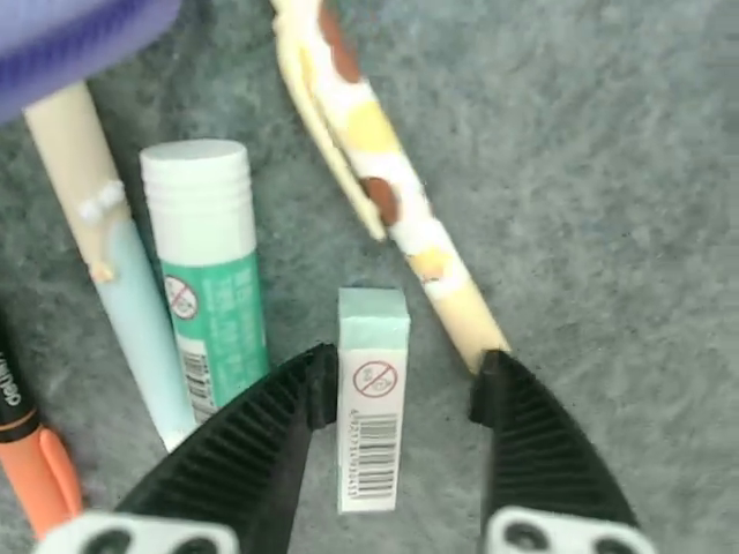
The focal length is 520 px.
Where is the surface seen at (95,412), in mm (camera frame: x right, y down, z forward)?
(-75, 35, 137)

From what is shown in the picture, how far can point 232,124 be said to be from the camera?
10.3 centimetres

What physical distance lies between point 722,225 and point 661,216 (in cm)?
1.4

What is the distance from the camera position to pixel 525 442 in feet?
0.310

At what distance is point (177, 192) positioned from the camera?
0.301ft

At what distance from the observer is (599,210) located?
11.0 centimetres

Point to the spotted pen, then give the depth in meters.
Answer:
(381, 195), 0.101 meters

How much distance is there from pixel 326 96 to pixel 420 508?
11.6 cm

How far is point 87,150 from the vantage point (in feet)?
0.316

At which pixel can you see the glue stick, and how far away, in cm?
[207, 277], 9.8 cm

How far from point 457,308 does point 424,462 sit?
5.4cm

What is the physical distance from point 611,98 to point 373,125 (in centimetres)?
4.6

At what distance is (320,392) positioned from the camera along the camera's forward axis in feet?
0.376

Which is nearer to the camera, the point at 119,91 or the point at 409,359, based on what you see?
the point at 119,91

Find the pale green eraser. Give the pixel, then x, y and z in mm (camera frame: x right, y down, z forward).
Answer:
(372, 404), at (-2, 29, 119)

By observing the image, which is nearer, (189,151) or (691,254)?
(189,151)

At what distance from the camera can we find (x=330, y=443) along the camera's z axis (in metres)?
0.140

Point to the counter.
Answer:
(601,172)

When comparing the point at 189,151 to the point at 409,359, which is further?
the point at 409,359

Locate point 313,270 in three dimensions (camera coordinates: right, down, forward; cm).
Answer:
(-1.5, -0.2, 11.7)

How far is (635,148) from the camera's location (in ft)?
0.341
